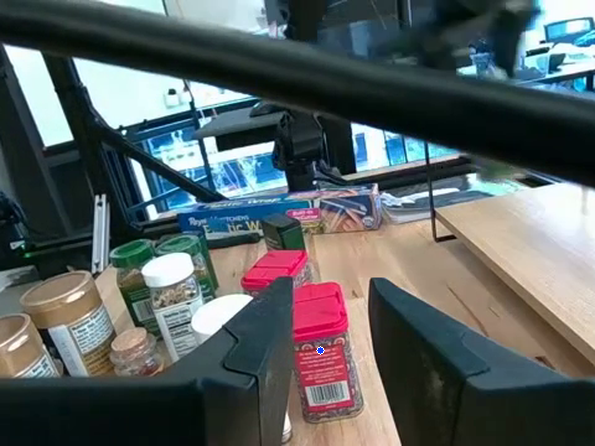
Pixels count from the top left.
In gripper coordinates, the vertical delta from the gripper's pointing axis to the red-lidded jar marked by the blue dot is 11.9 centimetres down.
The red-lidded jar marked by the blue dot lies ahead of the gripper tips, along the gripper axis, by 12.9 centimetres.
